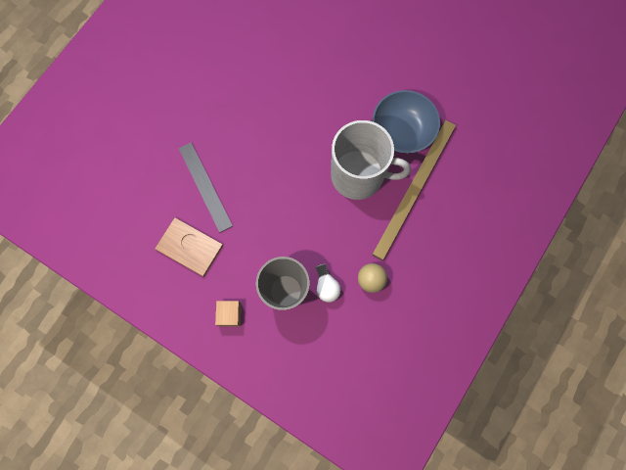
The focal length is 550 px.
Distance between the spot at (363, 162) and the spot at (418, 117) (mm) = 117
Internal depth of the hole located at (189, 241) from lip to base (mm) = 3
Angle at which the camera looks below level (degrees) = 77
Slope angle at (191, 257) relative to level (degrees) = 0
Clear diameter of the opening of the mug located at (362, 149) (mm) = 79
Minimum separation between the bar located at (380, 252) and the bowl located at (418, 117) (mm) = 10
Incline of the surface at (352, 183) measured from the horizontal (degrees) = 89
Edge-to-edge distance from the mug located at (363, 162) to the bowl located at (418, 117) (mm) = 13
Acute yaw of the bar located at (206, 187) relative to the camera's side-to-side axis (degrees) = 63
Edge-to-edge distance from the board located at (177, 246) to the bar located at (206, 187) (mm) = 14
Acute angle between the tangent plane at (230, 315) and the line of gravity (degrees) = 90
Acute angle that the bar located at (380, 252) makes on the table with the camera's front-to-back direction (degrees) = 30
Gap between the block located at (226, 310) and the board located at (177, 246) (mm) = 46
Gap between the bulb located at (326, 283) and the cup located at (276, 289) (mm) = 18
